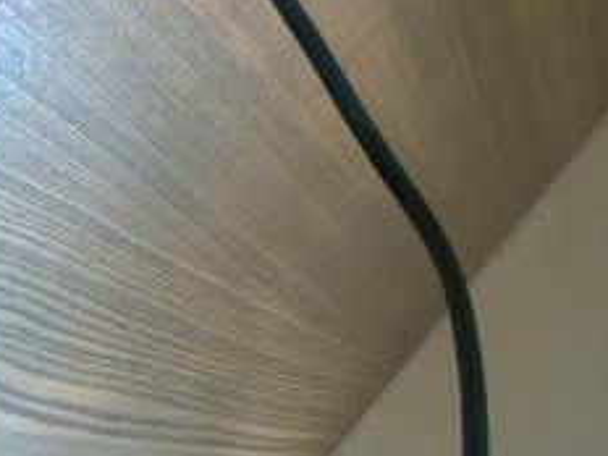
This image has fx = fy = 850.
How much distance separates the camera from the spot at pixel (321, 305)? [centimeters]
75.4cm.
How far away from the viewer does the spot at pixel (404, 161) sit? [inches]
Depth: 27.8in.
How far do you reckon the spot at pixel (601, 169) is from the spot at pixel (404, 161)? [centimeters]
It comes to 37.1cm.
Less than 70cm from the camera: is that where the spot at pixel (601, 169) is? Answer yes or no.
no
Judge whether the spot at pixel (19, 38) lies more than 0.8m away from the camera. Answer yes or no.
no
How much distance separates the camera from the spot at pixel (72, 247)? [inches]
Close to 20.0in.
